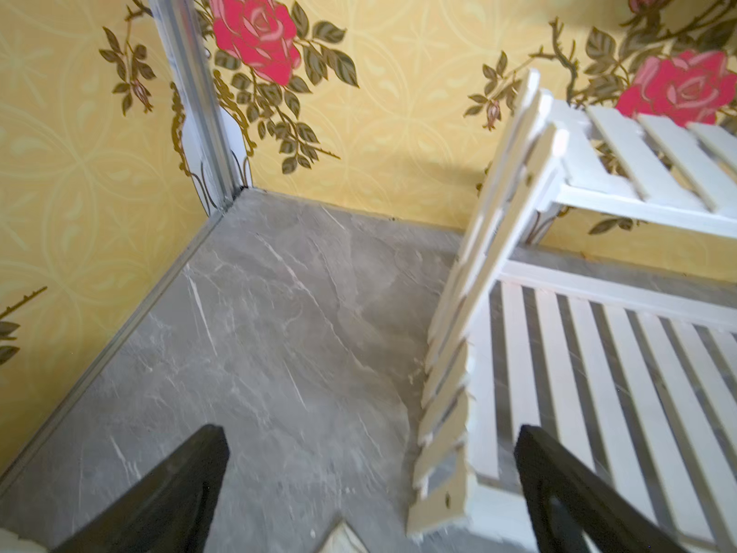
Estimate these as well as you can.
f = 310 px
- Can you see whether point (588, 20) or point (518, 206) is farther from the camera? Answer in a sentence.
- Point (588, 20) sits farther back.
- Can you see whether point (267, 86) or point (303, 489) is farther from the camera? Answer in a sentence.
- Point (267, 86) sits farther back.
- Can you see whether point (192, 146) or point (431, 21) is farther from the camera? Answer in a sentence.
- Point (192, 146) sits farther back.
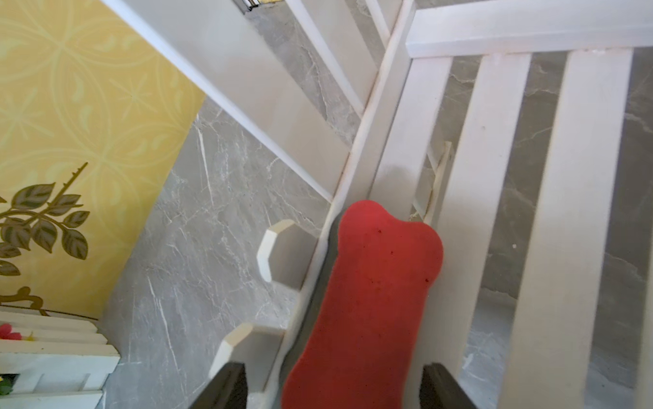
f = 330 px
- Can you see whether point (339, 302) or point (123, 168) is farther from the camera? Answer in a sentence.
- Point (123, 168) sits farther back.
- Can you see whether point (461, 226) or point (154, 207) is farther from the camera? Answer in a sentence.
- Point (154, 207) sits farther back.
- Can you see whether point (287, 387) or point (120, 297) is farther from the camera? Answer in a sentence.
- Point (120, 297) sits farther back.
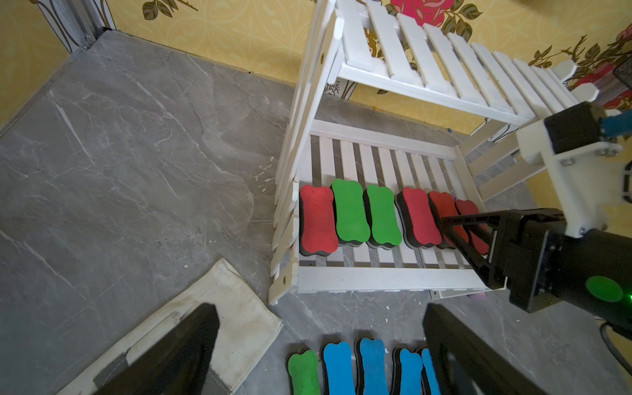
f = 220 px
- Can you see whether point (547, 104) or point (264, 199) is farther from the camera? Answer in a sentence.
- Point (264, 199) sits farther back.
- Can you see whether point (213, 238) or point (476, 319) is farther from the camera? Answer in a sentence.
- Point (476, 319) sits farther back.
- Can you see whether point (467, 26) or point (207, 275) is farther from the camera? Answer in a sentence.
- Point (467, 26) sits farther back.
